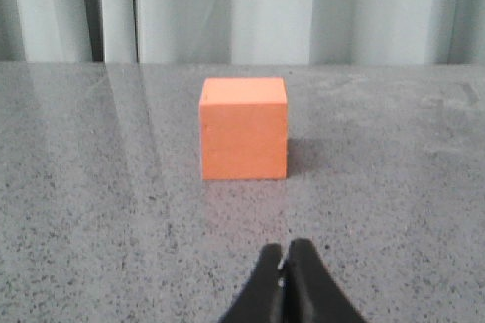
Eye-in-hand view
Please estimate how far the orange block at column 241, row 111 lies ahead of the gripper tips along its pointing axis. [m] 0.223m
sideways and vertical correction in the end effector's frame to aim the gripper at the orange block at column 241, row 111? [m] Left by 0.035m / down by 0.025m
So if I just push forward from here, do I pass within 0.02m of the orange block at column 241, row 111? No
